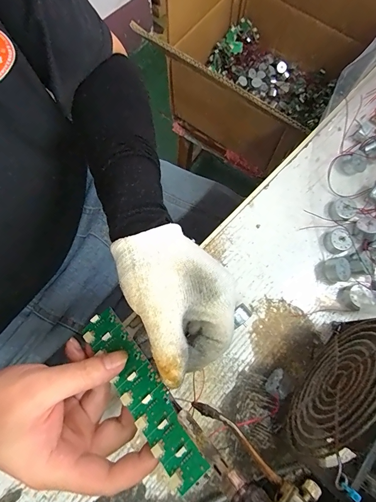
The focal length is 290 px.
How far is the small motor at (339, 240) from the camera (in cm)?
30.2
